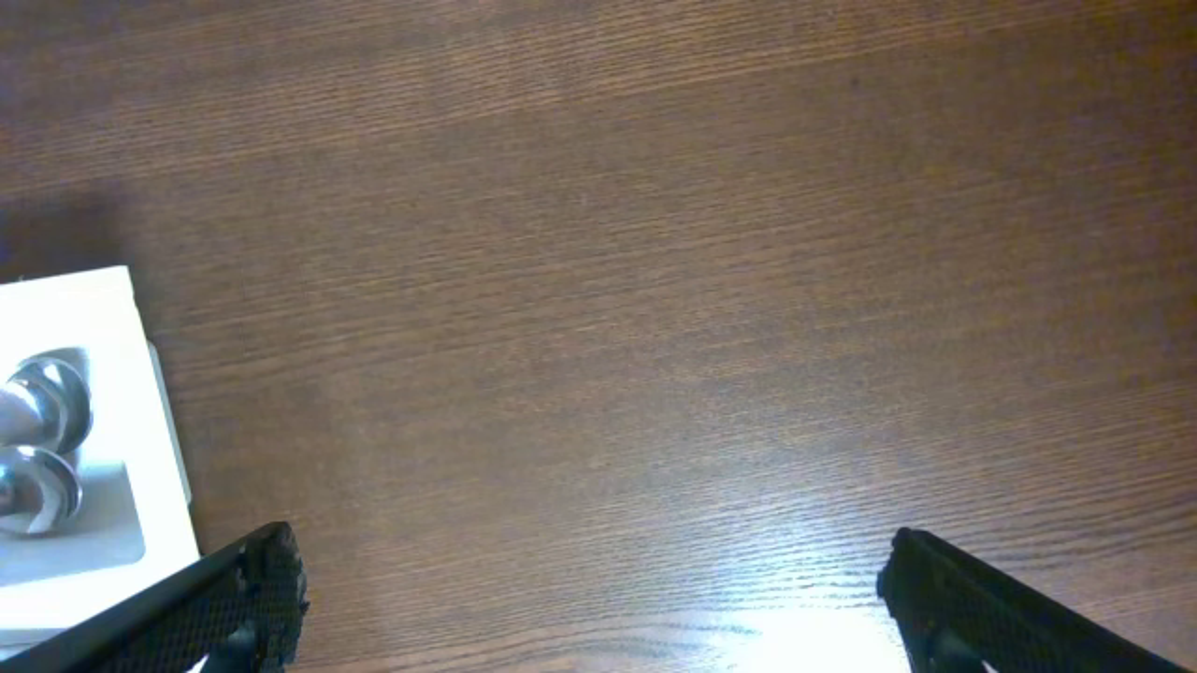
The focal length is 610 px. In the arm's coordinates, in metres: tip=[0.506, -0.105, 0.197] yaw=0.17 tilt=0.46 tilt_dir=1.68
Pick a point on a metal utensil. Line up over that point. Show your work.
Metal utensil: at (40, 479)
Spot straight below the gripper: (582, 418)
Offset right in the picture ≈ -0.224 m
Offset up in the picture ≈ -0.022 m
Picture right, in the arm's axes = (cos(yaw), sin(yaw)) = (cos(0.17), sin(0.17)) = (0.986, 0.169)
Picture up, in the arm's axes = (-sin(yaw), cos(yaw)) = (-0.169, 0.986)
Move = offset right × picture right + offset up × picture up = -0.224 × (0.986, 0.169) + (-0.022) × (-0.169, 0.986) = (-0.217, -0.060) m
Goal = tip + move = (0.506, -0.105) + (-0.217, -0.060) = (0.289, -0.165) m
Length of the move = √((-0.217)² + (-0.060)²) = 0.225 m
Lined up before moving (within 0.02 m)? 0.225 ≥ 0.02, so no
